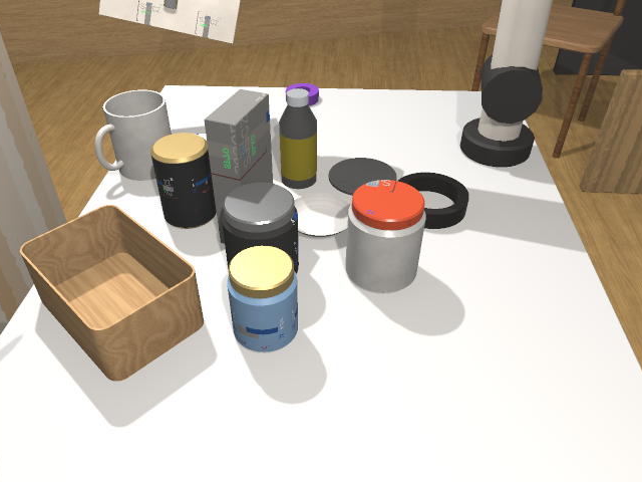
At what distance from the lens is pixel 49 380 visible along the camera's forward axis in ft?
1.800

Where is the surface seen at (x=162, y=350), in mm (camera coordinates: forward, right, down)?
(574, -168, 116)

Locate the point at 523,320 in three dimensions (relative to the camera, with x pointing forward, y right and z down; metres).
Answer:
(0.625, 0.220, 0.087)

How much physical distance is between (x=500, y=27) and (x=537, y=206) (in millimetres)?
250

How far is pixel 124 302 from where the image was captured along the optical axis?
0.630m

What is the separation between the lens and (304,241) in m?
0.725

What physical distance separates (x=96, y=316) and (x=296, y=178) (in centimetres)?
34.1

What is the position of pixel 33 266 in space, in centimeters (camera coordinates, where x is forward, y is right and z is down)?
(56.6, -30.4, 2.7)

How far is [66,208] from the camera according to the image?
80.12 inches

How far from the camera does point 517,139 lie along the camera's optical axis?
2.837ft

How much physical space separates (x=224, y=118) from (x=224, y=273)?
18.8 cm

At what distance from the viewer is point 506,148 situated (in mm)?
846

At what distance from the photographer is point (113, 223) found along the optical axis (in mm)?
668

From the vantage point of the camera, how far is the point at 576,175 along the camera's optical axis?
2.235 meters

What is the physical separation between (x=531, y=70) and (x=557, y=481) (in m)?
0.541

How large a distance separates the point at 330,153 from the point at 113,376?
50.2 centimetres

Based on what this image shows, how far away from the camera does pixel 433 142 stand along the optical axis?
92.7cm

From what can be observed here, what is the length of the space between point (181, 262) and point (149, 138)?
0.291 meters
